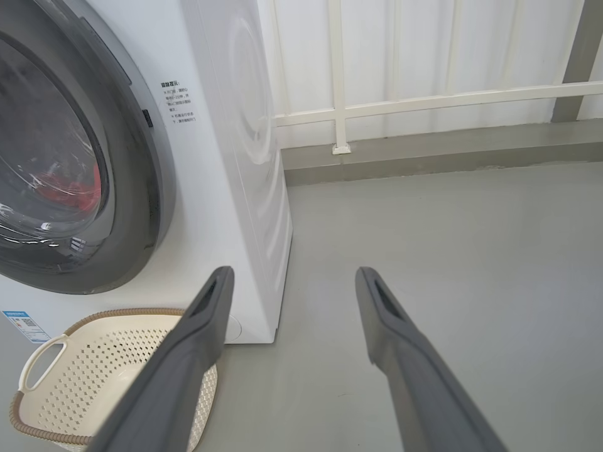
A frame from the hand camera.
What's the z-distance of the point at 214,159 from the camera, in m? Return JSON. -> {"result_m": 0.394}
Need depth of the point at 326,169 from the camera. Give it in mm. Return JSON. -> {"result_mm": 1189}
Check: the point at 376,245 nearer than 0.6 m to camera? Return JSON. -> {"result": false}
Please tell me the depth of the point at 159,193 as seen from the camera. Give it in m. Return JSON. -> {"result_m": 0.370}
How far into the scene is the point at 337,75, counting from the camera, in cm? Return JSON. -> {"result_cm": 110.7}
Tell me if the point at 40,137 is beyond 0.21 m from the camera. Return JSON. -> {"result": true}
